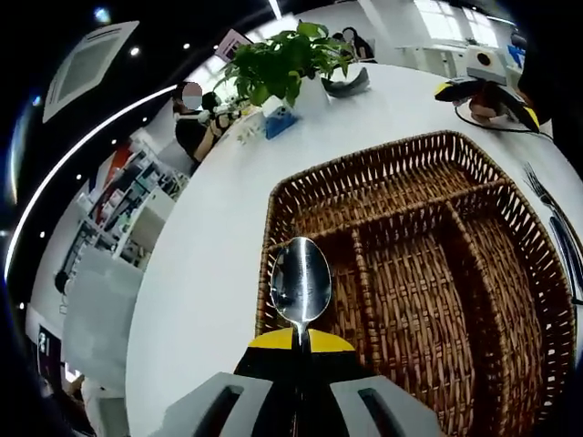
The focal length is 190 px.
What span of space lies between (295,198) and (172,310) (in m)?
0.314

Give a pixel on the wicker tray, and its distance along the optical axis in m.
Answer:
(412, 238), 0.159 m

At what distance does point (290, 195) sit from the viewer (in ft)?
0.784

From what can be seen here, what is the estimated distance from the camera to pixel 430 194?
17.7cm

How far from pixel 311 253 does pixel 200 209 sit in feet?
1.464

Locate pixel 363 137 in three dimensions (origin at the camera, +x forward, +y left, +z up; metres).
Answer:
(0.311, -0.114, 0.181)

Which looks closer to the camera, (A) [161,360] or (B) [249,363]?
(B) [249,363]

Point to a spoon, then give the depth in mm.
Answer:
(300, 284), 119 mm

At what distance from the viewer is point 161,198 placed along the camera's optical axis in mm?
2047

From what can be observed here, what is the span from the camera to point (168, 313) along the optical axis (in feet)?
0.965

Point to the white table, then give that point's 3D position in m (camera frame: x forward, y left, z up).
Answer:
(205, 264), at (0.312, 0.171, -0.053)

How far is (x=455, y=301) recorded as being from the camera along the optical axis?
0.111 metres

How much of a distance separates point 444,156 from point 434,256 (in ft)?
0.465

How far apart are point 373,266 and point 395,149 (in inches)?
5.31

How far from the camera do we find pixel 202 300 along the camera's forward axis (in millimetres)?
262

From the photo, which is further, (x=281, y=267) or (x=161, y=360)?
(x=161, y=360)

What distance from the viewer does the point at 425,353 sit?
0.334 ft

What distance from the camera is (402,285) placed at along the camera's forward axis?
14.3 centimetres

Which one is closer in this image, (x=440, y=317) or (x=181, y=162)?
(x=440, y=317)

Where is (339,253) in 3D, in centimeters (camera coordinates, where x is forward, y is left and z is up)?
(17.5, -3.5, -1.7)
